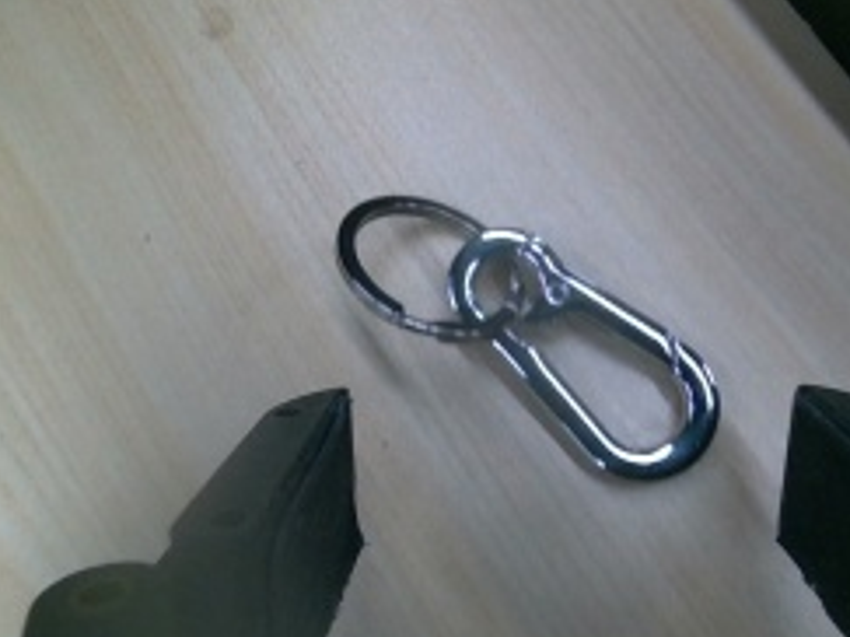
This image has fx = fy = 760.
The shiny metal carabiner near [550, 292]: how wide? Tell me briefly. I'd put it at 0.8 in.
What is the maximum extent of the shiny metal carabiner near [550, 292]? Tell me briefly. around 2.0 in
